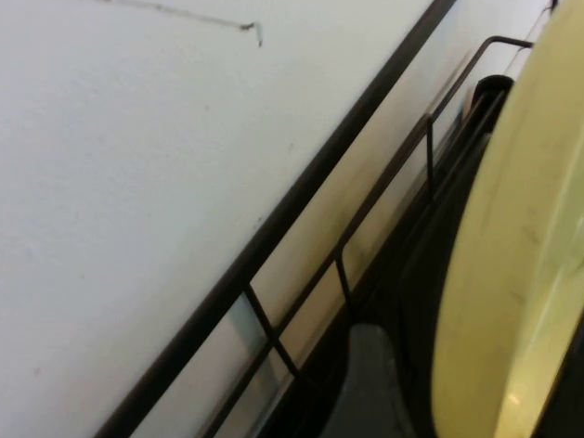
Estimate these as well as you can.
### From the viewpoint of this shot, is the spot at 455,175 under 60 centimetres away?
[a] Yes
[b] No
a

### distance from camera to the spot at 334,396?
[a] 17 centimetres
[b] 28 centimetres
[c] 10 centimetres
b

### Checking: how far is the spot at 455,175 from the spot at 406,423?
[a] 27 centimetres
[b] 17 centimetres
a

### So how far away from us is the spot at 368,346 in this picture?
[a] 1 centimetre
[b] 5 centimetres
[c] 3 centimetres
[d] 10 centimetres
d

